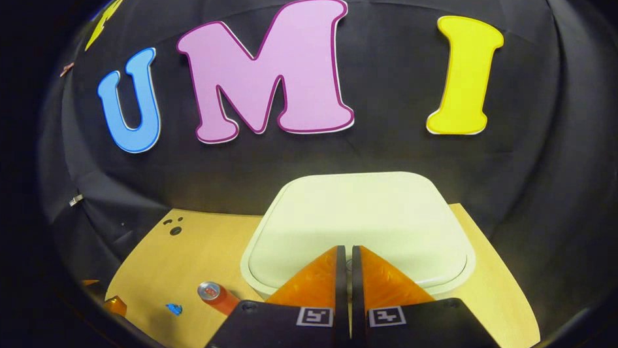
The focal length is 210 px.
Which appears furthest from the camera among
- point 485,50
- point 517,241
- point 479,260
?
point 517,241

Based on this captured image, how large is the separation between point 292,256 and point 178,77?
45.7 centimetres

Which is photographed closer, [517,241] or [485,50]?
[485,50]

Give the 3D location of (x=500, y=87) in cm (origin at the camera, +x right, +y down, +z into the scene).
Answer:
(39.7, -20.8, 26.9)

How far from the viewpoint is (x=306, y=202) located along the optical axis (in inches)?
9.80

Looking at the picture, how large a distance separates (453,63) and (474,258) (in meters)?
0.37

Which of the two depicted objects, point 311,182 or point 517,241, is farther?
point 517,241

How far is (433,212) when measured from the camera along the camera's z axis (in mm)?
186

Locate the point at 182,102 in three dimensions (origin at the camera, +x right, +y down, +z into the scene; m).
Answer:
(-0.296, -0.172, 0.390)

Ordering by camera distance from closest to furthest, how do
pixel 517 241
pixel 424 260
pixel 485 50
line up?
pixel 424 260
pixel 485 50
pixel 517 241

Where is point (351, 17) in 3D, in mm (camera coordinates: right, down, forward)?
(55, -296, 256)

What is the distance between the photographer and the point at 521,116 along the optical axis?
293 millimetres

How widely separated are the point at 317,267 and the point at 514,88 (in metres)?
0.54

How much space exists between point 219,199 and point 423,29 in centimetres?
70.1

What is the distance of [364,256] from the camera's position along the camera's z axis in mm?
132

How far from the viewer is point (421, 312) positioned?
0.194 feet

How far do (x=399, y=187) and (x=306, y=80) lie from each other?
25.7 cm

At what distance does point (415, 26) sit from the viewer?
0.24 meters

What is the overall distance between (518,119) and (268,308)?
23.72 inches

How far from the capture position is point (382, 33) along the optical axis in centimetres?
26.7

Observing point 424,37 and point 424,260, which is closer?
point 424,260

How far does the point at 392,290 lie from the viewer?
0.289 ft

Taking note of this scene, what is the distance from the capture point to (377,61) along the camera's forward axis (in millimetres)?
303
